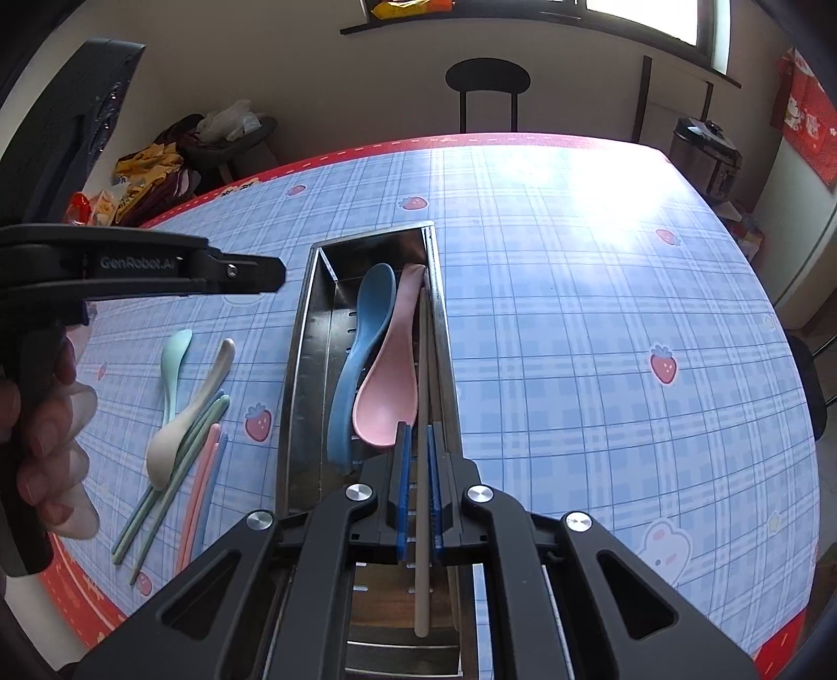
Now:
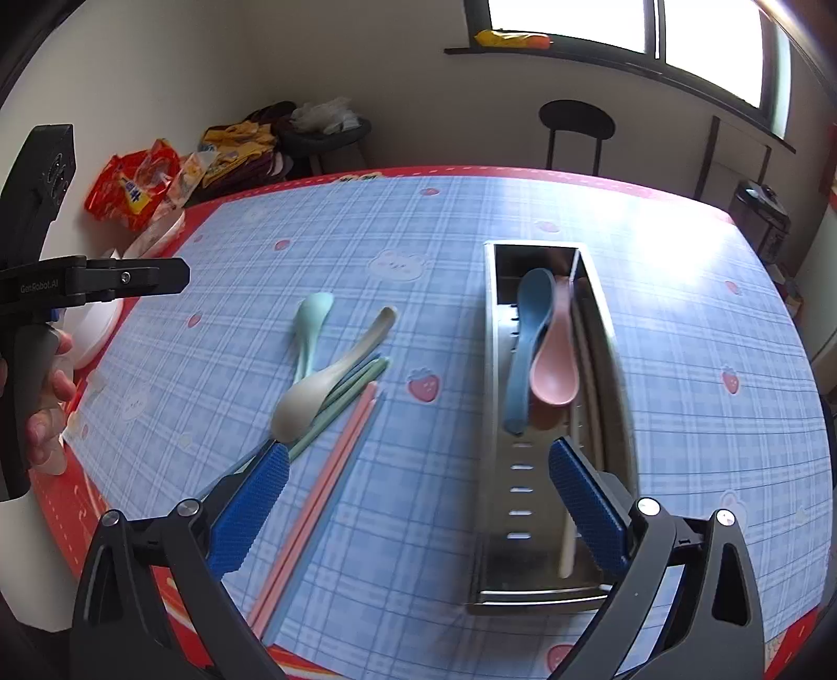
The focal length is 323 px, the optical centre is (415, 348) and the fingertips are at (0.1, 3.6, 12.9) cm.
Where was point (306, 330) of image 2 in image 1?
[167, 374]
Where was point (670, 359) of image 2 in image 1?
[566, 350]
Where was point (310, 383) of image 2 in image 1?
[167, 430]
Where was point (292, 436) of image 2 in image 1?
[162, 483]
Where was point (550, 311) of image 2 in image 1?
[388, 316]
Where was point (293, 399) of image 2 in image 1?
[155, 450]
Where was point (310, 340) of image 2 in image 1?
[171, 384]
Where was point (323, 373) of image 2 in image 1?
[177, 418]
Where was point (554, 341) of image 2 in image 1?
[391, 355]
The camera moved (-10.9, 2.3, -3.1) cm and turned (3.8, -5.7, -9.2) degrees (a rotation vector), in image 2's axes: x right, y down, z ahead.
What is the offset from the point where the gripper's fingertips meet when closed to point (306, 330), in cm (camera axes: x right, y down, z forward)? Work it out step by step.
Same point in image 1: (167, 374)
Lens distortion: too large to triangulate
Depth ~ 28.5 cm
Right of the camera ~ -10.0 cm
Down from the camera ~ -1.6 cm
Offset = (right, down, depth) - fingertips = (-10.0, -1.6, 28.5) - (0.1, 3.6, 12.9) = (-10.1, -5.2, 15.6) cm
Would closing now pinch that exact spot? no
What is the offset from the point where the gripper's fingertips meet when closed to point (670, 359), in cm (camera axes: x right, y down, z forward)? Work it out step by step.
Same point in image 1: (566, 350)
Lens distortion: too large to triangulate
Depth ~ 22.2 cm
Right of the camera ~ 22.8 cm
Down from the camera ~ 1.0 cm
Offset = (right, down, depth) - fingertips = (22.8, 1.0, 22.2) - (0.1, 3.6, 12.9) = (22.7, -2.6, 9.3) cm
Would closing now pinch that exact spot? no
